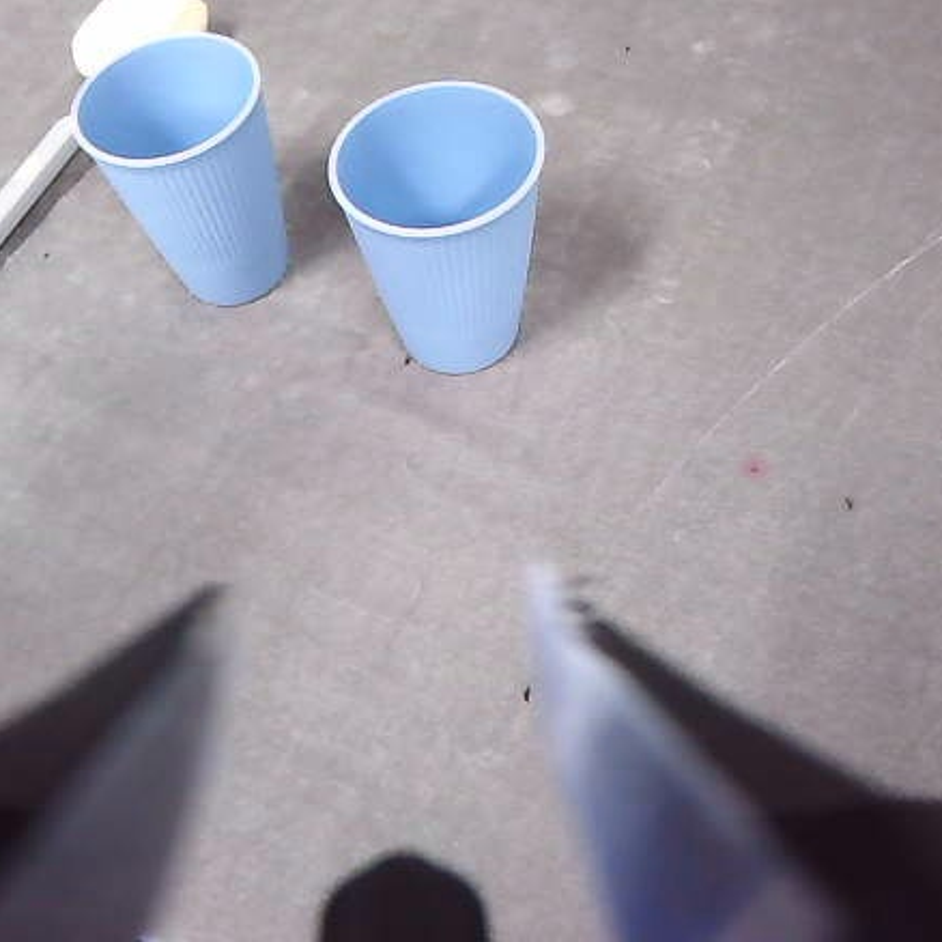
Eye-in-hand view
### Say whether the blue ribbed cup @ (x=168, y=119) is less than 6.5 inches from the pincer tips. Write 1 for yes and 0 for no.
0

